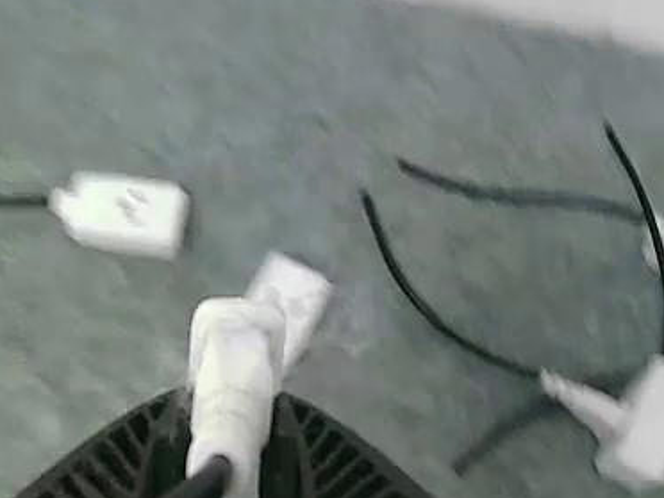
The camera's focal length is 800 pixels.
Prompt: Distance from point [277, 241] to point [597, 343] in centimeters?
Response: roughly 16.4 centimeters

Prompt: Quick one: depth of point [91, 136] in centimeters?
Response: roughly 39.5 centimeters

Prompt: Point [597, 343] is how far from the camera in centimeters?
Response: roughly 40.3 centimeters

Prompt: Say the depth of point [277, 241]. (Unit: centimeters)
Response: roughly 39.2 centimeters

